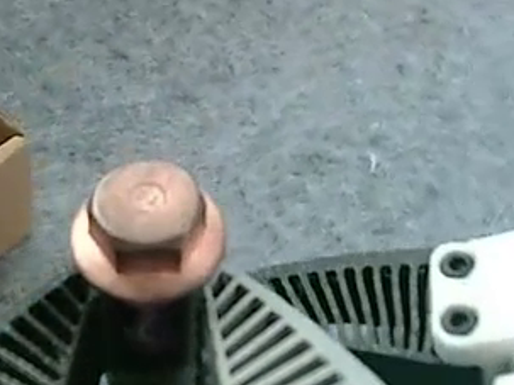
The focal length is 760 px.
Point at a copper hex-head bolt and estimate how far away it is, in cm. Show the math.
Position in the image: (148, 234)
Edge pixels: (109, 294), (191, 178)
Apparent span = √((191 − 109)² + (294 − 178)²) = 142 px
Real span ≈ 2.0 cm
Depth = focal length × real span / apparent span = 760 × 2.0 / 142 = 10.7 cm
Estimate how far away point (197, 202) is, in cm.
10.6
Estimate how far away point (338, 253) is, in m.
0.29
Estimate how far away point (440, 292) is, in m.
0.12
